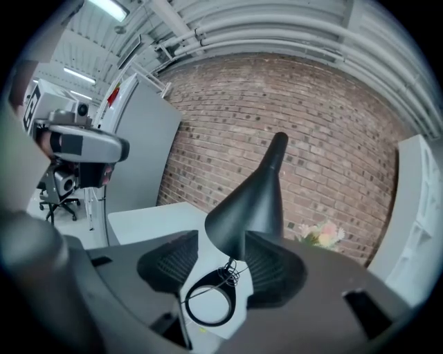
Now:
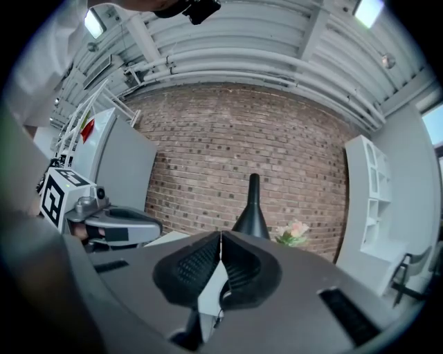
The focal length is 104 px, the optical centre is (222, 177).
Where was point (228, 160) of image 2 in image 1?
[256, 132]
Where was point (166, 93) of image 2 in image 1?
[197, 66]
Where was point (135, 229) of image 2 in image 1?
moved
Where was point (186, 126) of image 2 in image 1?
[214, 94]
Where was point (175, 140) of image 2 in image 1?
[201, 108]
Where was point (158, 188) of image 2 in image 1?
[179, 157]
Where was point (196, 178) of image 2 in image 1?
[217, 149]
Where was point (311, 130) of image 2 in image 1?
[361, 115]
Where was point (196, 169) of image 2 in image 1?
[218, 139]
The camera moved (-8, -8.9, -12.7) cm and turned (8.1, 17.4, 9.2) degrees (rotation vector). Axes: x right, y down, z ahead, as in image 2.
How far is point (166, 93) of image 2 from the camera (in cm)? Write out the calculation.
Same point in image 1: (197, 66)
Lens distortion: too large to triangulate
Depth by eye ~ 112.6 cm
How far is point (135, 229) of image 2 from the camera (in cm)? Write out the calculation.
Same point in image 1: it moved, so can't triangulate
Depth by eye ~ 10.8 cm
